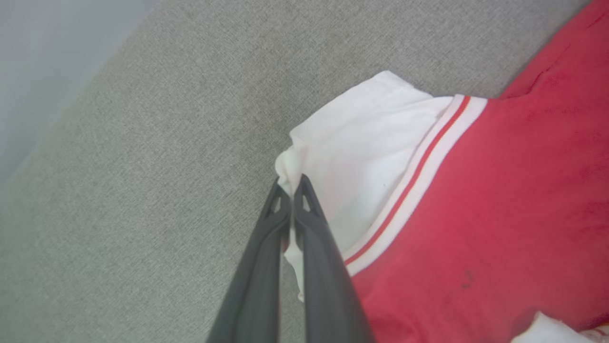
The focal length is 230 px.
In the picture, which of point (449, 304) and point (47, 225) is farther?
point (47, 225)

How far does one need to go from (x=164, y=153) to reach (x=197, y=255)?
7.8 cm

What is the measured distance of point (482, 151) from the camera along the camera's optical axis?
0.500ft

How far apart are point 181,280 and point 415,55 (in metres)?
0.228

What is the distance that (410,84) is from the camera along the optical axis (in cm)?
15.6

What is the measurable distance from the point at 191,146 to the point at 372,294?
0.160 metres

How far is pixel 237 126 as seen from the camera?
0.536 ft

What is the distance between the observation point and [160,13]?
0.176 metres

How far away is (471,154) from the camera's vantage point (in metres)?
0.153

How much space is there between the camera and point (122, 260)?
16.8 centimetres

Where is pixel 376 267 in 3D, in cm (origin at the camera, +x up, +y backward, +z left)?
(-6.8, -15.2, -4.7)

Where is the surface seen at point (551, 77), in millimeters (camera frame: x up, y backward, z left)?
(60, -149, -168)

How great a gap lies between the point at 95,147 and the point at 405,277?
247 mm

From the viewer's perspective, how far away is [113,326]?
168mm

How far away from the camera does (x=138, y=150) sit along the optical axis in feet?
0.558

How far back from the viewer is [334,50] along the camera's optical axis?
16.0 cm

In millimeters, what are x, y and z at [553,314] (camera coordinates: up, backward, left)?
(-106, -150, -175)

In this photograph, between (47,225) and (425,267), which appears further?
(47,225)

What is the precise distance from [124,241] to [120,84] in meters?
0.121

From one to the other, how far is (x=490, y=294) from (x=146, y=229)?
0.244 m
